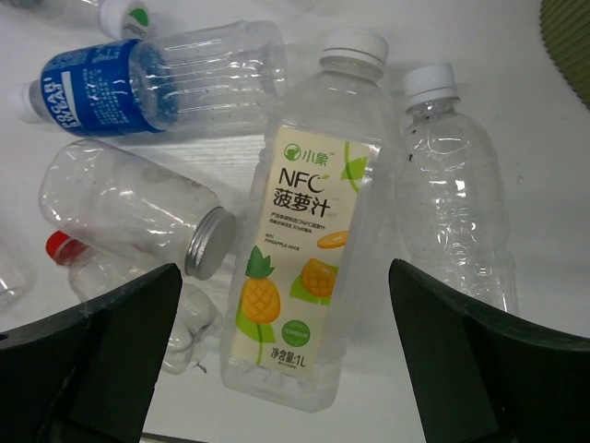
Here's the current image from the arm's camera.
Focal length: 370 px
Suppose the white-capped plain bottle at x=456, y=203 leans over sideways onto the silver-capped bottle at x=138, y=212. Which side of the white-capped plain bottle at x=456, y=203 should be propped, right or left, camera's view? left
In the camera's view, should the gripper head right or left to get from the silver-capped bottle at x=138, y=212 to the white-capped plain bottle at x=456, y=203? right
